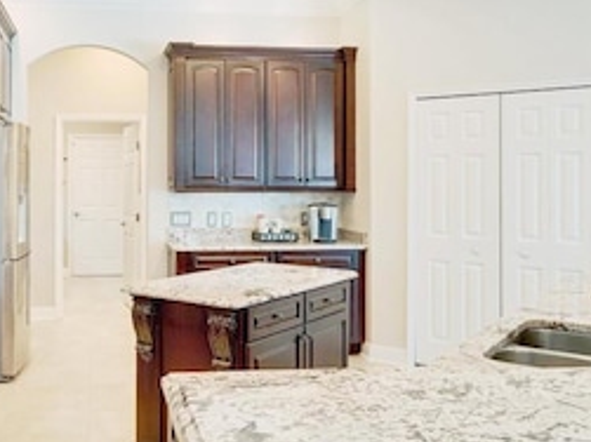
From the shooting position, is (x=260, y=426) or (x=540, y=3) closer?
(x=260, y=426)

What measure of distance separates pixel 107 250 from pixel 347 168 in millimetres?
5279

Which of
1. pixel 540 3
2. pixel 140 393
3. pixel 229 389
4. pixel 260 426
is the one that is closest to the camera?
pixel 260 426

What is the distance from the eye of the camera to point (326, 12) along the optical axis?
19.6 feet

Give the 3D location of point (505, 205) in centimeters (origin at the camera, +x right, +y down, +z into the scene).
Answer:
(140, -11, 483)

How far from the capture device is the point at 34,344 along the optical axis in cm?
587

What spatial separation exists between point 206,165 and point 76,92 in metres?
3.01

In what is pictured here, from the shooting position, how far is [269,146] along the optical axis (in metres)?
5.65

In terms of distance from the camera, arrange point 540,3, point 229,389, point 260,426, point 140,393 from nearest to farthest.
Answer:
point 260,426
point 229,389
point 140,393
point 540,3

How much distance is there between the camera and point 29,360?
17.2 ft

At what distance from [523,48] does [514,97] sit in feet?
1.08

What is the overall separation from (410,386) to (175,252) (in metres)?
4.28

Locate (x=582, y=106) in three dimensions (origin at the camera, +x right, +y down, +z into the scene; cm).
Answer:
(180, -73, 453)

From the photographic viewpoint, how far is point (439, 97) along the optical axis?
503 cm

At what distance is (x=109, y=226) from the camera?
991 cm

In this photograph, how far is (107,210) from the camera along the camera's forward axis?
9922 millimetres

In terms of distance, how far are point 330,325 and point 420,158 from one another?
1738 mm

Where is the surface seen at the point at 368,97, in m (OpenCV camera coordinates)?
(0.54, -0.95, 5.36)

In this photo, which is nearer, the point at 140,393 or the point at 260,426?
the point at 260,426

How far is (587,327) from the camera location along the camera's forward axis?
2.35 metres

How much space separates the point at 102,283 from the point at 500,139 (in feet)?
20.4

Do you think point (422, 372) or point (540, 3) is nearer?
point (422, 372)

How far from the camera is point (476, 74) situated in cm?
487
